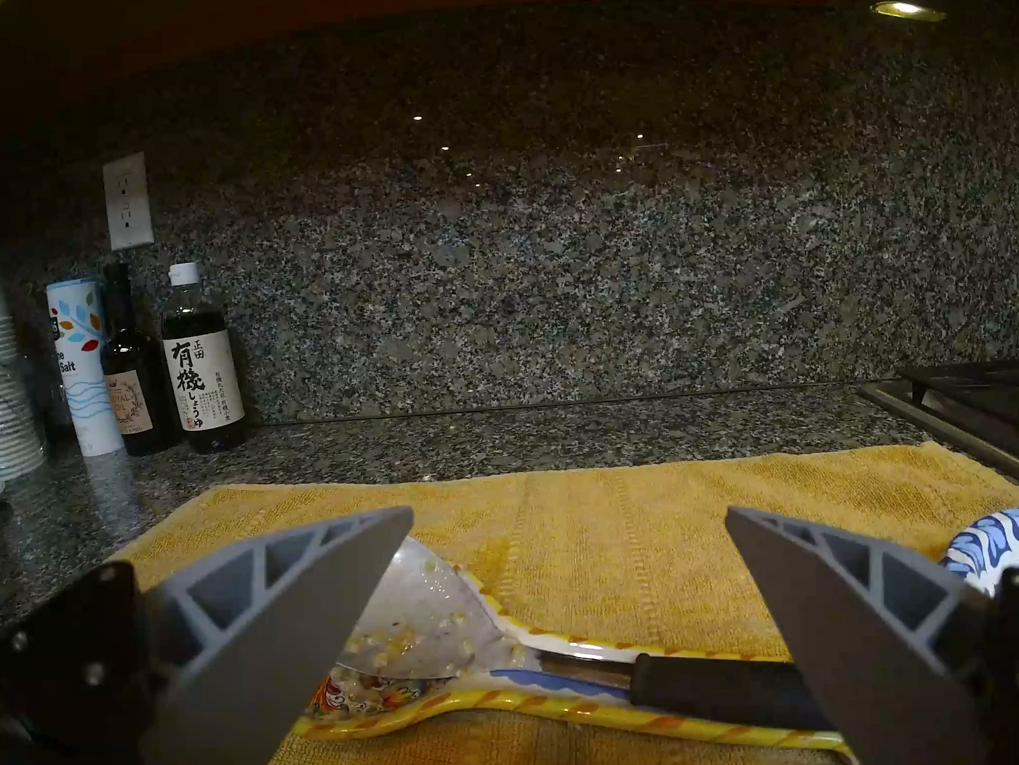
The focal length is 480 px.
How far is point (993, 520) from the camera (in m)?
0.199
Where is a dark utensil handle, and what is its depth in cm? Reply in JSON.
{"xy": [738, 691], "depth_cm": 14.9}
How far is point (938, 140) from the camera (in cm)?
52.8
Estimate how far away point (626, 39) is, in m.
0.489
